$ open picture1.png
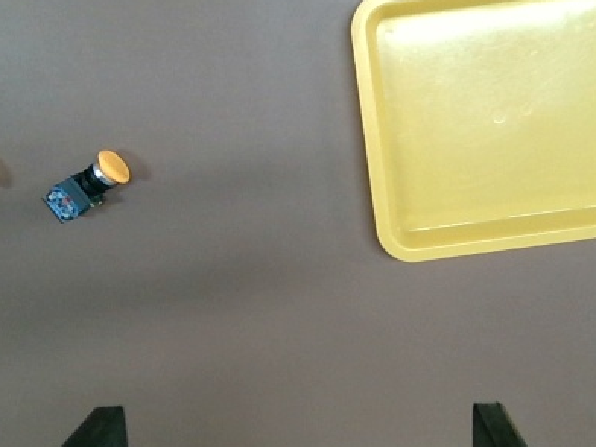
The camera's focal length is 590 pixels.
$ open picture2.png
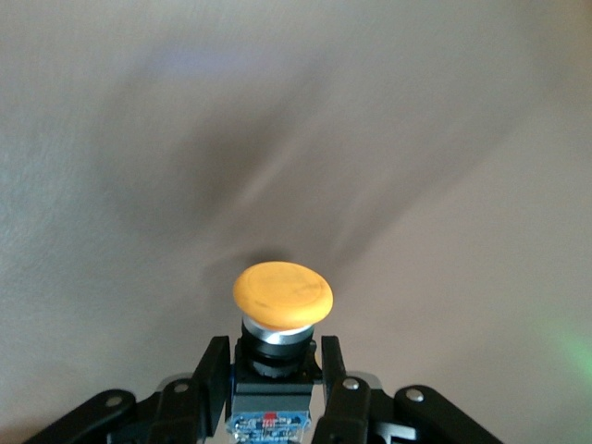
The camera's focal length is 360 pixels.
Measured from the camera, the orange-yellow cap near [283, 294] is 13.4 cm away.
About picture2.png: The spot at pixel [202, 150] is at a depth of 15.0 cm.
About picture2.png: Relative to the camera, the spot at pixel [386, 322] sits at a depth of 23.3 cm.
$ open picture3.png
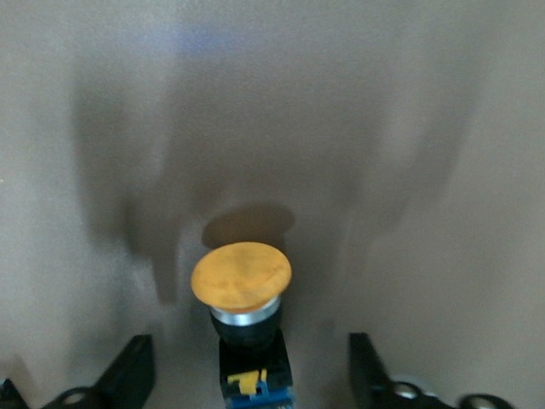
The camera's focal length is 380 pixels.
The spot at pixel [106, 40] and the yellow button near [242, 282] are 9.6 cm apart.
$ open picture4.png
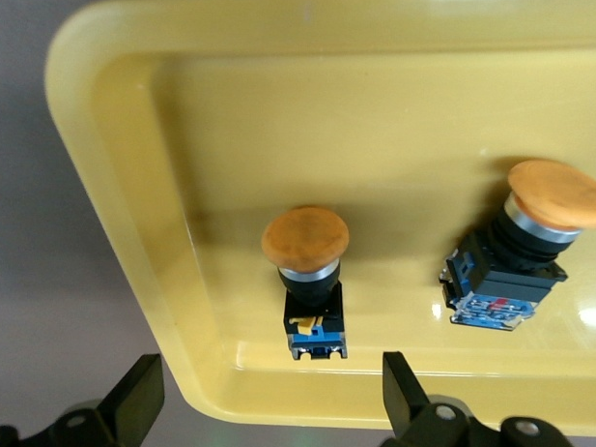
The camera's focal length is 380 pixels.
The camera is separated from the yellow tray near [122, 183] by 14.8 cm.
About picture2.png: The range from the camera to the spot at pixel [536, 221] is 22.2 cm.
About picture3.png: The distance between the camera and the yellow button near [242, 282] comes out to 14.1 cm.
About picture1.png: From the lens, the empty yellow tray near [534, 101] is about 56.6 cm away.
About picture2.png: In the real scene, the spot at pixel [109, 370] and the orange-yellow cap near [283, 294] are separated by 12.8 cm, point to point.
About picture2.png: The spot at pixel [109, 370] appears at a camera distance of 19.5 cm.
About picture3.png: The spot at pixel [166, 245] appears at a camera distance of 15.9 cm.
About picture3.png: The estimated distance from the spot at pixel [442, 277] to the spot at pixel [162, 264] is 13.7 cm.
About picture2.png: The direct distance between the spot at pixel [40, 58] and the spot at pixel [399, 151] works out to 14.8 cm.
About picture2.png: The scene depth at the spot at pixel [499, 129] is 18.2 cm.
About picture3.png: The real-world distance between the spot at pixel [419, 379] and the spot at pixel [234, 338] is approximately 13.5 cm.
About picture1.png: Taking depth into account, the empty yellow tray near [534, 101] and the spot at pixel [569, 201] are 11.2 cm apart.
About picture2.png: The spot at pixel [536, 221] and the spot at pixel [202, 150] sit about 20.4 cm from each other.
